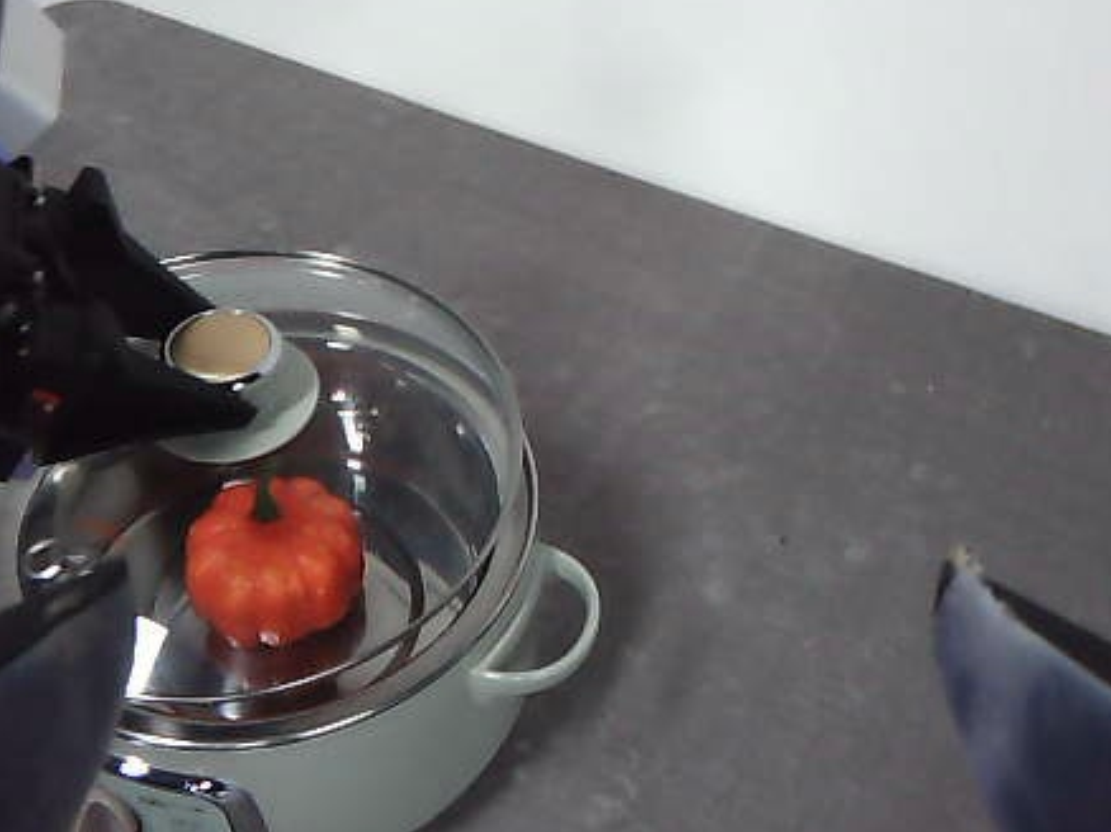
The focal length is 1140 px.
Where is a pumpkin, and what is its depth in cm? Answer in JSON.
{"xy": [280, 556], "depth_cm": 51.6}
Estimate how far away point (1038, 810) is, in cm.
10.9
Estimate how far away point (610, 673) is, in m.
0.600
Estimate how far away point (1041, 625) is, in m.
0.112
